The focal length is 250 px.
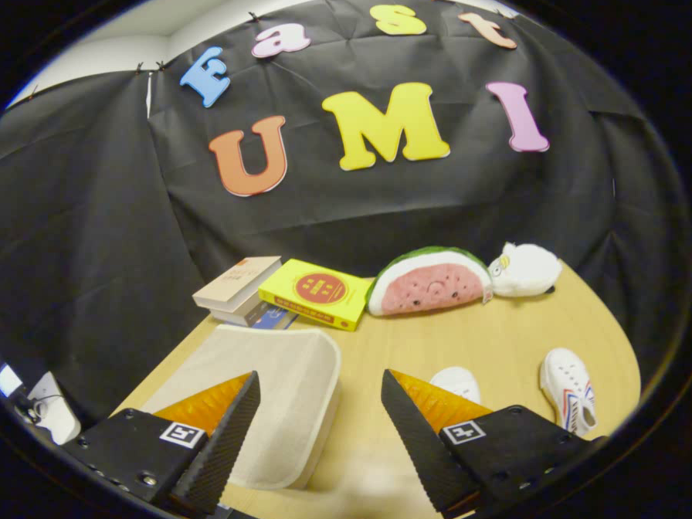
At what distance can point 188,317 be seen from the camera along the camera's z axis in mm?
921

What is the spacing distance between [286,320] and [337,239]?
39.7 centimetres

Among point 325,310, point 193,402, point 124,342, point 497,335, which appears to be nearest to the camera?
point 193,402

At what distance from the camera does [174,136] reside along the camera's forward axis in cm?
76.6

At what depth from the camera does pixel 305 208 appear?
85.6cm

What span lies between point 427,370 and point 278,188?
0.796 m

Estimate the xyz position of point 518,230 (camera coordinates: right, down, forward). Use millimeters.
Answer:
(623, -121, 729)

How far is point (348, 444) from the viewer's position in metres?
0.262

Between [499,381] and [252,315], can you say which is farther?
[252,315]

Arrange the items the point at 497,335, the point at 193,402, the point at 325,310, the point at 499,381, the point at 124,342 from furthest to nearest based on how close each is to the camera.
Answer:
the point at 124,342 > the point at 325,310 > the point at 497,335 > the point at 499,381 > the point at 193,402

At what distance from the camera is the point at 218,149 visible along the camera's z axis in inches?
31.96

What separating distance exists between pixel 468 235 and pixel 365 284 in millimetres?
433

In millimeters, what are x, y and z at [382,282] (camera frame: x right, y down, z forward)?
(84, 59, 565)

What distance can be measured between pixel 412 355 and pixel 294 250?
63.3 centimetres

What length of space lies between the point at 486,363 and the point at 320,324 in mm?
395

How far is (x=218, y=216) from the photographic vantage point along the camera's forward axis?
90.7 centimetres

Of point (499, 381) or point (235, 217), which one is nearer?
point (499, 381)

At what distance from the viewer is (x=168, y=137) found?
0.758m

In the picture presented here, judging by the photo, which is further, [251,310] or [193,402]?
[251,310]

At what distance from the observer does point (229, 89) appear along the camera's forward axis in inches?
27.50

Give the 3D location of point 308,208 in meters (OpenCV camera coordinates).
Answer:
(-0.130, -0.205, 0.854)

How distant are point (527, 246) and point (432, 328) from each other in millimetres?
337

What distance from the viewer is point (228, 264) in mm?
995
